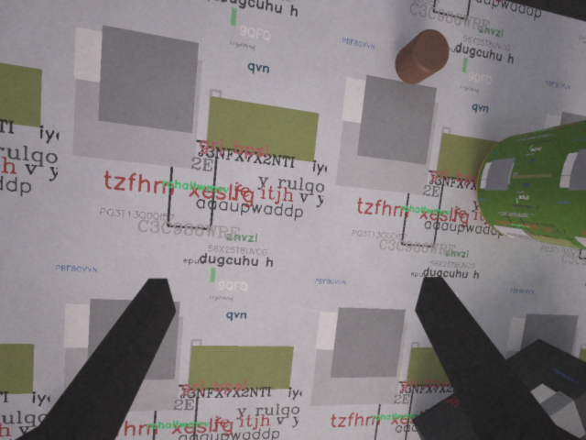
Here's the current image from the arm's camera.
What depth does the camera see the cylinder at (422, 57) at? 165 mm
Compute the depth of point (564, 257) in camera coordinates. 223 mm
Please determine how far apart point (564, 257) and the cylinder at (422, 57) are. 193 mm
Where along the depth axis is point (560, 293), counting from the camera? 226 mm
